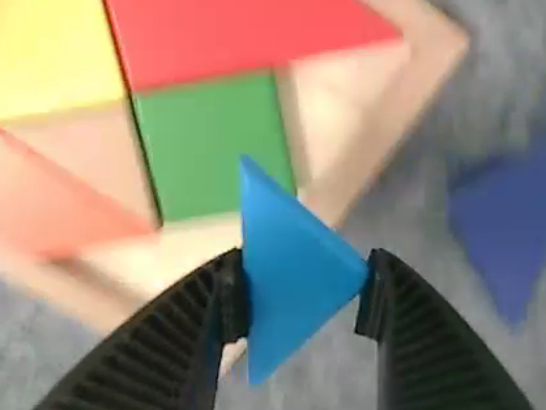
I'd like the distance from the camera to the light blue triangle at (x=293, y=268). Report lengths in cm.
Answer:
about 11.9 cm
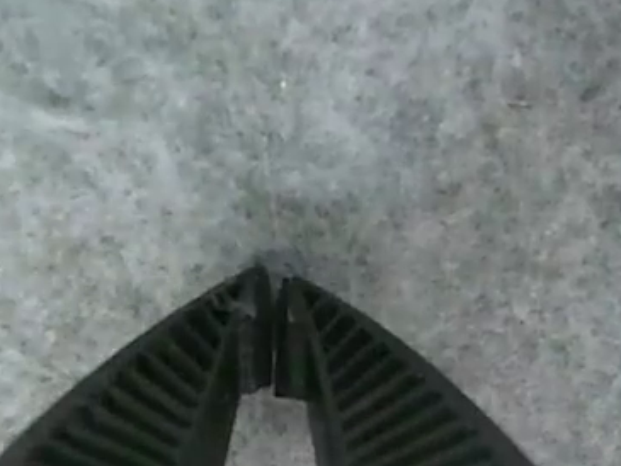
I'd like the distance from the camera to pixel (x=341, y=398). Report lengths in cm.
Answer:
about 9.9 cm
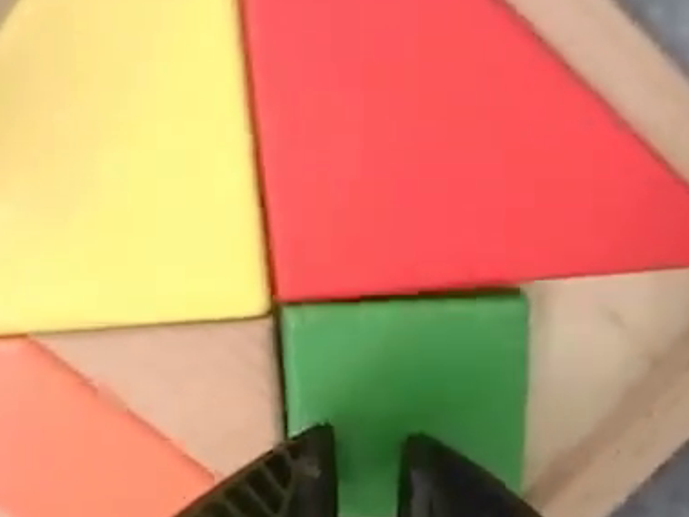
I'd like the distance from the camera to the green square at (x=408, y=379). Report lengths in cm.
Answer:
about 11.8 cm
